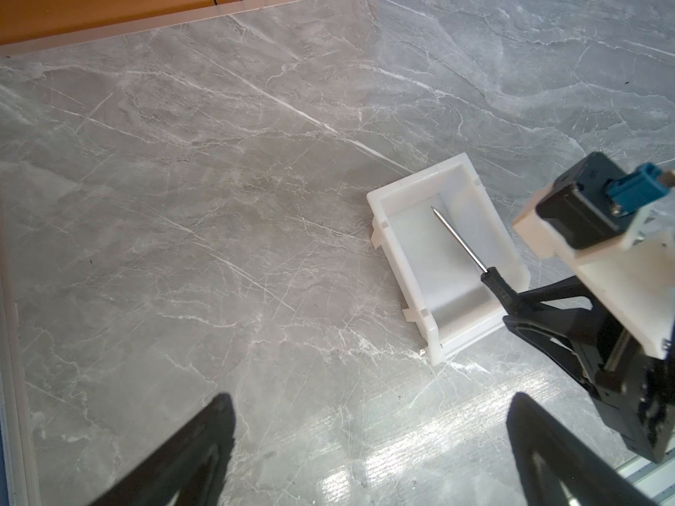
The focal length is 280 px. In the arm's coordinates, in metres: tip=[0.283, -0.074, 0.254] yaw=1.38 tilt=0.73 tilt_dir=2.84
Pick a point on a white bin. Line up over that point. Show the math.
White bin: at (455, 310)
Spot straight below the gripper: (357, 352)
Gap right in the image ≈ 0.119 m
Gap up in the image ≈ 0.045 m
Image right, in the arm's axes = (cos(yaw), sin(yaw)) = (cos(1.38), sin(1.38)) = (0.190, 0.982)
Image up, in the arm's axes = (-sin(yaw), cos(yaw)) = (-0.982, 0.190)
Move = gap right * image right + gap up * image up = 0.119 * (0.190, 0.982) + 0.045 * (-0.982, 0.190) = (-0.022, 0.125) m
Goal = tip + move = (0.283, -0.074) + (-0.022, 0.125) = (0.261, 0.051) m
Distance to move = sqrt((-0.022)^2 + 0.125^2) = 0.127 m
Lined up already (within 0.02 m)? 0.127 >= 0.02, so no
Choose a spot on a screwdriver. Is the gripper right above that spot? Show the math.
Screwdriver: at (491, 278)
Spot straight below the gripper: (357, 352)
Gap right in the image ≈ 0.112 m
Gap up in the image ≈ 0.064 m
Image right, in the arm's axes = (cos(yaw), sin(yaw)) = (cos(1.38), sin(1.38)) = (0.190, 0.982)
Image up, in the arm's axes = (-sin(yaw), cos(yaw)) = (-0.982, 0.190)
Move = gap right * image right + gap up * image up = 0.112 * (0.190, 0.982) + 0.064 * (-0.982, 0.190) = (-0.042, 0.122) m
Goal = tip + move = (0.283, -0.074) + (-0.042, 0.122) = (0.241, 0.048) m
Distance to move = sqrt((-0.042)^2 + 0.122^2) = 0.129 m
Lined up (within 0.02 m)? 0.129 >= 0.02, so no
